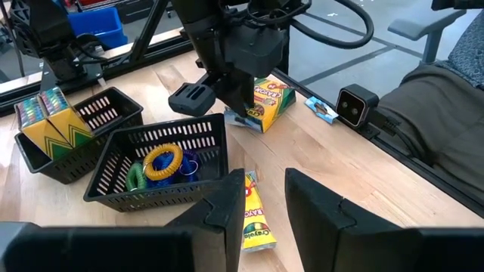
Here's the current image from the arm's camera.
(1) The small packet seen at (x=259, y=240): nearer than 300 mm to the end effector's fingertips? Write 1 for yes and 0 for no.
Solution: 1
(2) What side-to-side motion aligns the claw with the yellow-green crayon box seen at (x=38, y=128)?
Solution: 268 mm left
(3) The yellow-green crayon box seen at (x=38, y=128): still ahead of the fingertips after they advance 280 mm in the direction they face? Write 1 for yes and 0 for no.
Solution: 0
